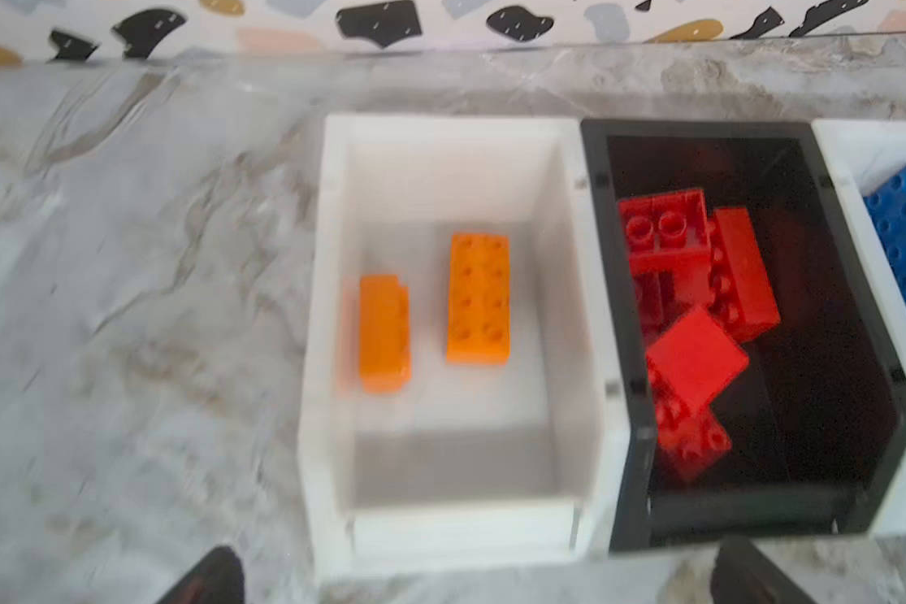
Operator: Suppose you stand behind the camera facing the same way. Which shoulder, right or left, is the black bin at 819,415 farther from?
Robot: Left.
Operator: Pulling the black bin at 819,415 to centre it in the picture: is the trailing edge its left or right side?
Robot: Right.
